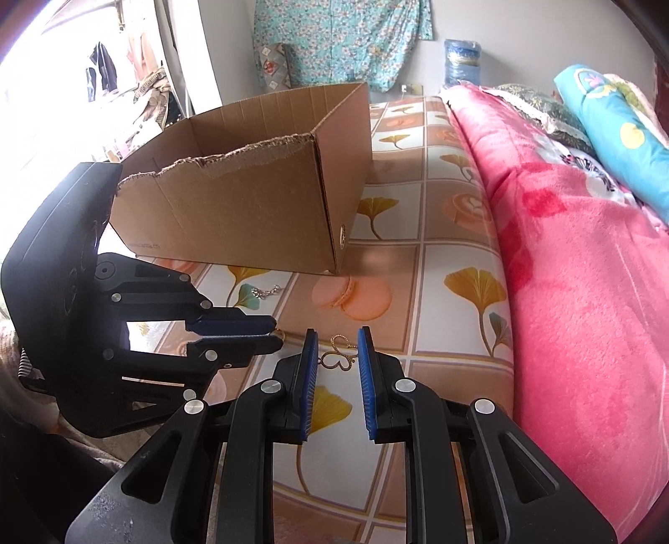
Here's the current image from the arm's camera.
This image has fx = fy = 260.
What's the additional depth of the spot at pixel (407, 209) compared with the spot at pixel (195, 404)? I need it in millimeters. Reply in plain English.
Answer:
Approximately 175 millimetres.
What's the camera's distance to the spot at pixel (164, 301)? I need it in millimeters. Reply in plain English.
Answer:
Somewhere near 131 millimetres.
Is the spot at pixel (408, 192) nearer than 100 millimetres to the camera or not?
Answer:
No.
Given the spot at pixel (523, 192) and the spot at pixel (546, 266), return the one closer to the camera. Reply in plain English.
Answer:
The spot at pixel (546, 266) is in front.
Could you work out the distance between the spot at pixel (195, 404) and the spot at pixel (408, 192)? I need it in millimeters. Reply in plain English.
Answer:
Looks like 260 millimetres.
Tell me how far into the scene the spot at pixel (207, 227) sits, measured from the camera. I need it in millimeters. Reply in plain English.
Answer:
190 millimetres, roughly.
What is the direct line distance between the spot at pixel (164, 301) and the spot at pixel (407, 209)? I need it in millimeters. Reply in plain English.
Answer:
~220 millimetres
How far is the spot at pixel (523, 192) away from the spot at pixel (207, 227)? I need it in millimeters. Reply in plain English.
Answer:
Somewhere around 306 millimetres.
